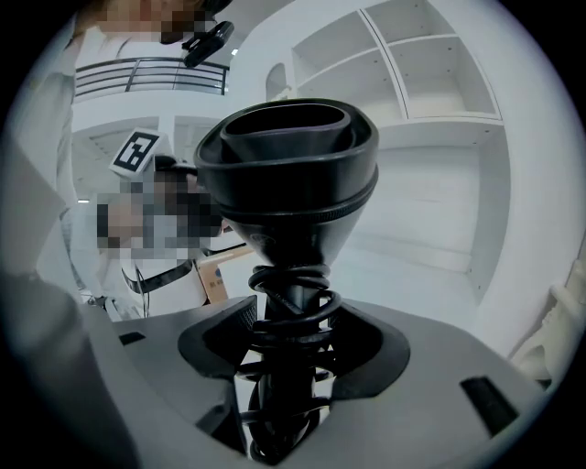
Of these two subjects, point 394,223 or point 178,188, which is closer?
point 178,188

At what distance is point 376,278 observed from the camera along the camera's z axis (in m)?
0.543

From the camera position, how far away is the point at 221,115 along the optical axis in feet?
4.993

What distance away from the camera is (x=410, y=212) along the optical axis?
493 millimetres

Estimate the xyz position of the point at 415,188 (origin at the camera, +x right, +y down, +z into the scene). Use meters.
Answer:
(0.513, -0.187, 0.457)

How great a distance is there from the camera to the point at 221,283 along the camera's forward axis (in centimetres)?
91.2

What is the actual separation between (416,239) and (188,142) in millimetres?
3345

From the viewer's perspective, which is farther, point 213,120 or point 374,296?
point 213,120

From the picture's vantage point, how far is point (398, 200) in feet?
1.708

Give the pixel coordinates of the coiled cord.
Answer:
(287,308)

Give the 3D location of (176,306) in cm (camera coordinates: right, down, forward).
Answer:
(-84.7, 53.4, 74.9)

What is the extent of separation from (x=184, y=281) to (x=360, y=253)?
119.4 centimetres

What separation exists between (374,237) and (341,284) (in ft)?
0.949

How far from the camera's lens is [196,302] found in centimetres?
87.8

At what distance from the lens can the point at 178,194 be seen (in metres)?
0.132

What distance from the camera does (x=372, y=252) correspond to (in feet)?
2.130

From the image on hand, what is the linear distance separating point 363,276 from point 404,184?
0.449 m

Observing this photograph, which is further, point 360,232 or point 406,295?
point 360,232
